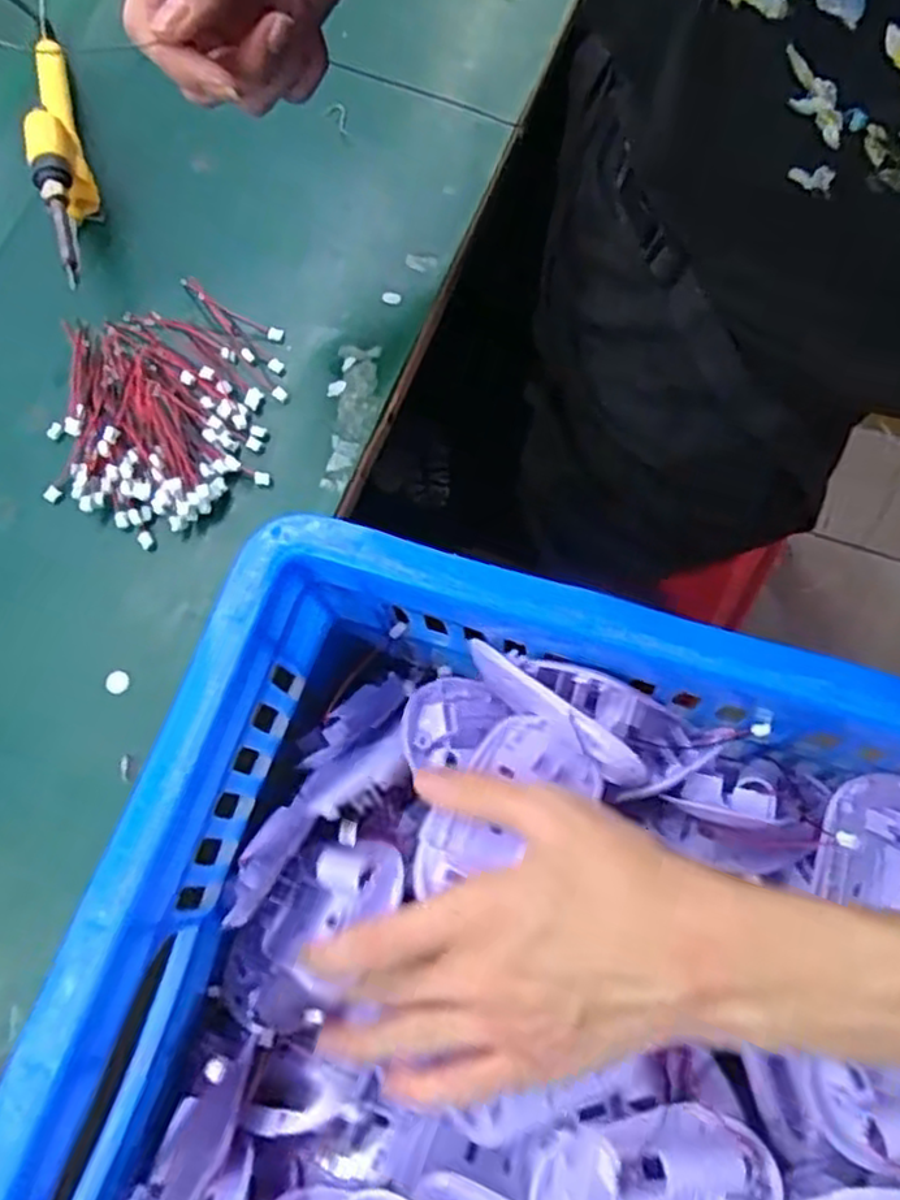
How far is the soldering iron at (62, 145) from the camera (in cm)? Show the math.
Edges: (41, 35), (74, 287)
Real span parallel to the image plane ≈ 14.3 cm
Span in pixels = √((74 − 41)² + (287 − 35)²) = 254 px
Focal length ≈ 850 px
Depth = focal length × real span / span in pixels = 850 × 14.3 / 254 = 47.9 cm
